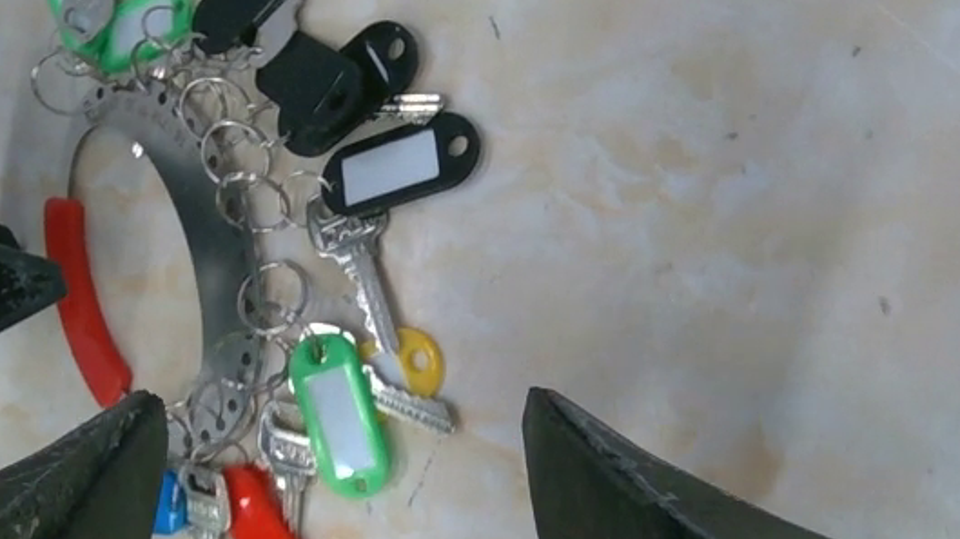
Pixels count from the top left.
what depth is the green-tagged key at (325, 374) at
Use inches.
The green-tagged key at (325, 374) sits about 8.9 in away.
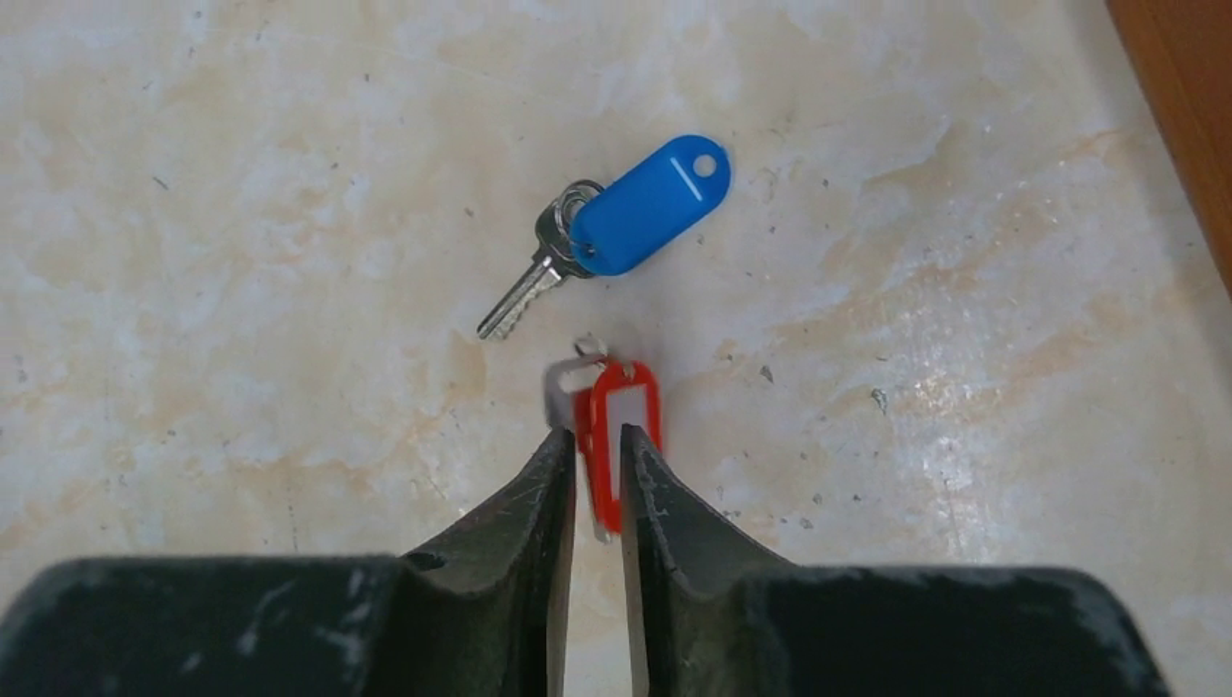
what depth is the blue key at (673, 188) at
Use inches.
The blue key at (673, 188) sits about 6.6 in away.
